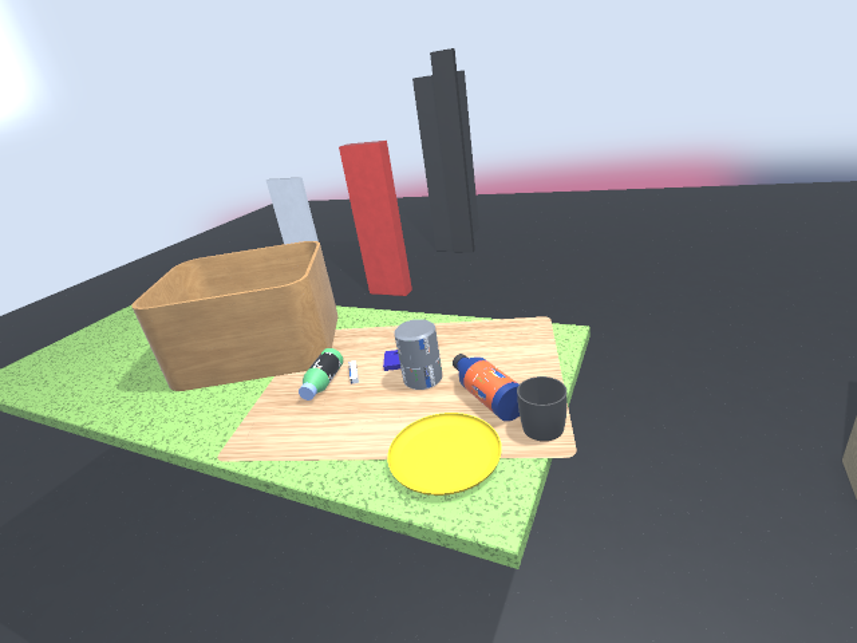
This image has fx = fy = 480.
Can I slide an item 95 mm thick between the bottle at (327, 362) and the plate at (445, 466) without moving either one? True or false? True
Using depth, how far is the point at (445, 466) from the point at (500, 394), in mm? 137 mm
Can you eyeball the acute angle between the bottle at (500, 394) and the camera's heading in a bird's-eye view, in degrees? 24°
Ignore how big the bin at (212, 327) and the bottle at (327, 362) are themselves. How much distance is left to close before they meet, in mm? 15 mm
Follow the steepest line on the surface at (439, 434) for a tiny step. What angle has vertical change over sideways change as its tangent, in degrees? 0°
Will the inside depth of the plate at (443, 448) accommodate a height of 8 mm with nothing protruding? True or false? True
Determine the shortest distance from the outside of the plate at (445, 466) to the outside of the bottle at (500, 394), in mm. 19 mm
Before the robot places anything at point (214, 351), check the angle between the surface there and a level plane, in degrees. 90°
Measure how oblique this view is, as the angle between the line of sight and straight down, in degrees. 63°
